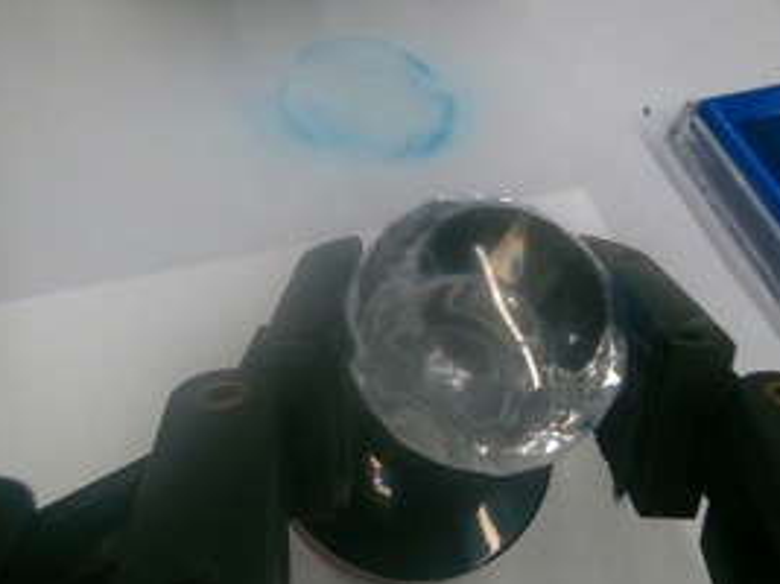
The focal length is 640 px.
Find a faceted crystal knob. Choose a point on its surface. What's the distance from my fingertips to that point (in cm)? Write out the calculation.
Where the fingertips would meet: pixel (466, 311), depth ≈ 11.2 cm
Faceted crystal knob: pixel (489, 343), depth ≈ 8.2 cm
Forward = object depth - fingertip depth = 8.2 - 11.2 = -3.0 cm
Right of the fingertips ≈ 0.1 cm
Down from the fingertips ≈ 0.2 cm
Total distance = √(forward² + right² + down²) = √((-3.0)² + 0.1² + 0.2²) = 3.0 cm
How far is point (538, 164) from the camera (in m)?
0.172
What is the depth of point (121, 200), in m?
0.147
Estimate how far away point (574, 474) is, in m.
0.131
